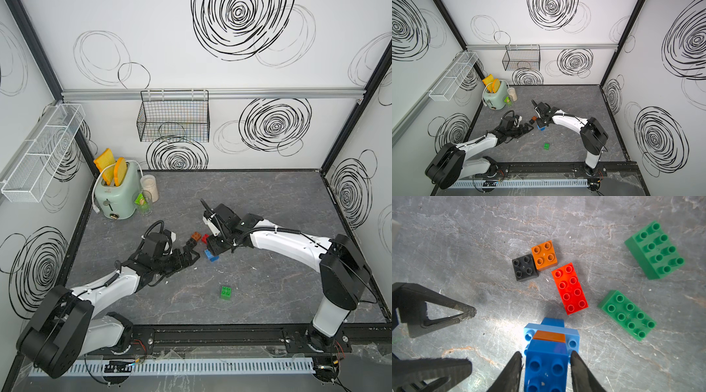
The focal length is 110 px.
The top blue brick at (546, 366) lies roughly sixteen millimetres from the fingertips.
